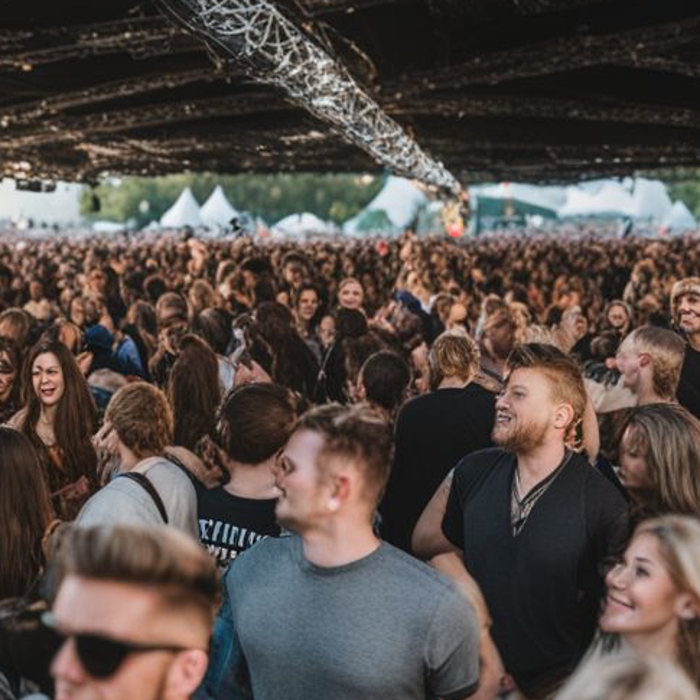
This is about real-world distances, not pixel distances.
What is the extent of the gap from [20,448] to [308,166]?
31.7 meters

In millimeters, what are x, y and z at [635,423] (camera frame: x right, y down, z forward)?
(967, 249, 3904)

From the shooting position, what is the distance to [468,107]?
2015 centimetres

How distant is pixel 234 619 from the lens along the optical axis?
111 inches

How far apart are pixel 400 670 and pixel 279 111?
19.4 metres

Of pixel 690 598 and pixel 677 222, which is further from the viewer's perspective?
pixel 677 222

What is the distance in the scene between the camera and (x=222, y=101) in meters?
19.9

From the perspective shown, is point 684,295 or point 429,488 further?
point 684,295

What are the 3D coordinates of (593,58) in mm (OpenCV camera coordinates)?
(3207, -3811, 15444)

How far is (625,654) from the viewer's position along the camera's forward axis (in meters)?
1.84

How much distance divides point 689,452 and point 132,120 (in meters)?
18.5

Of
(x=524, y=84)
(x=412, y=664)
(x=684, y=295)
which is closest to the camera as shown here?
(x=412, y=664)

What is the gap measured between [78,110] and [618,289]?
1125cm

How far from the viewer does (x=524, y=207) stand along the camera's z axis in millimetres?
66613

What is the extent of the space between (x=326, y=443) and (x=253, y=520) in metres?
0.99

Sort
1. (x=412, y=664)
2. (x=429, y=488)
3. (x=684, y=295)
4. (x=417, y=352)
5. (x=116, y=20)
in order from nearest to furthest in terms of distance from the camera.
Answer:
(x=412, y=664) → (x=429, y=488) → (x=684, y=295) → (x=417, y=352) → (x=116, y=20)

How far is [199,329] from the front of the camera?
732 centimetres

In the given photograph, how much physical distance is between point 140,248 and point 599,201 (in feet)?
137

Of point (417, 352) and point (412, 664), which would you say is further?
point (417, 352)

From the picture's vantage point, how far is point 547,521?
355 centimetres

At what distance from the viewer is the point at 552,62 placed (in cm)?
1581

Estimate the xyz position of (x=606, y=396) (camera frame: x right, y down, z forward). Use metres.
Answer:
(1.27, 0.23, 5.72)

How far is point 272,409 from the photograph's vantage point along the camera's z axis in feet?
12.1
